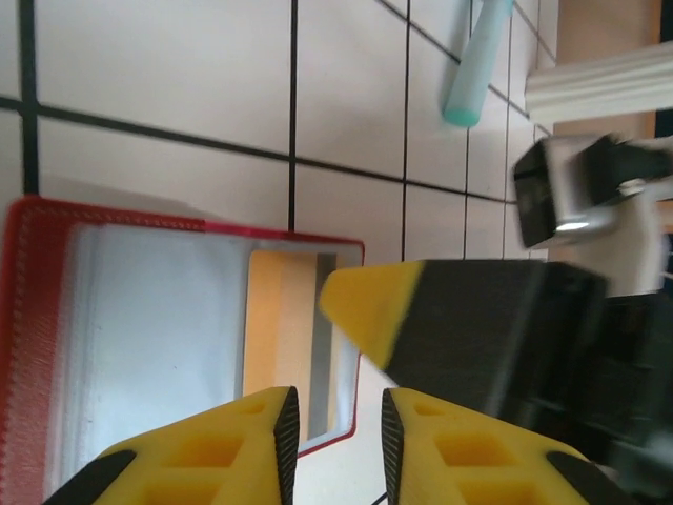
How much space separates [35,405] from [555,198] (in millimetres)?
185

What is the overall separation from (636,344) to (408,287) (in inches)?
2.52

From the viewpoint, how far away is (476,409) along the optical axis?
113 millimetres

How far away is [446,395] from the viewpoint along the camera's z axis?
116 mm

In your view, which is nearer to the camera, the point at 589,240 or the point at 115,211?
the point at 115,211

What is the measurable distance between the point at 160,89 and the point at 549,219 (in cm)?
15.2

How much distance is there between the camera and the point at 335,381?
219 millimetres

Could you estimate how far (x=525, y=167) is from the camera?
0.600 feet

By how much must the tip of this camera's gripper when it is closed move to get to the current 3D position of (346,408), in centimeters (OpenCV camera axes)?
(0.5, 5.0, 13.4)

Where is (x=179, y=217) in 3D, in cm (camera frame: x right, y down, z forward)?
(-5.5, -1.3, 14.7)

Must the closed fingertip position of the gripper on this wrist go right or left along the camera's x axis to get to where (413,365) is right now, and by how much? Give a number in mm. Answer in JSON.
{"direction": "right", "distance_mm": 22}

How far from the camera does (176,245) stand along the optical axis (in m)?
0.145

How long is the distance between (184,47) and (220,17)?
0.022 meters

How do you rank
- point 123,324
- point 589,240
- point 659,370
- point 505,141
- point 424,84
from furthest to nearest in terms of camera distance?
point 505,141
point 424,84
point 589,240
point 123,324
point 659,370

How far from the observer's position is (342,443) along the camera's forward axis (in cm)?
22.7

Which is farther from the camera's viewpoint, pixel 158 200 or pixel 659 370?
pixel 158 200

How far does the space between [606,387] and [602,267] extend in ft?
0.186

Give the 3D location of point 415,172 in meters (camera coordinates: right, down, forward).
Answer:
(0.054, -0.055, 0.275)

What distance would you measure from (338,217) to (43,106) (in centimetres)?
13.2

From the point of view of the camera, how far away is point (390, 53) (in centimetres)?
24.6

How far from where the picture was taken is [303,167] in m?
0.194

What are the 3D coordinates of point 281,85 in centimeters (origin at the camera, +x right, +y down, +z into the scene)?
(-2.3, -7.4, 18.1)

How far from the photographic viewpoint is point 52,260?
116 mm

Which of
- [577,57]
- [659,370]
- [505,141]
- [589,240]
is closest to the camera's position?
[659,370]

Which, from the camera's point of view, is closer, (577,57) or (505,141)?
(505,141)

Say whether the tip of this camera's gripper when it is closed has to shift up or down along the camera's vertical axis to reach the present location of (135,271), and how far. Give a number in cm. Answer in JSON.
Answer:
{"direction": "up", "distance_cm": 2.9}

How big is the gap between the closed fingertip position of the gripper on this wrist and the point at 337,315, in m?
0.051
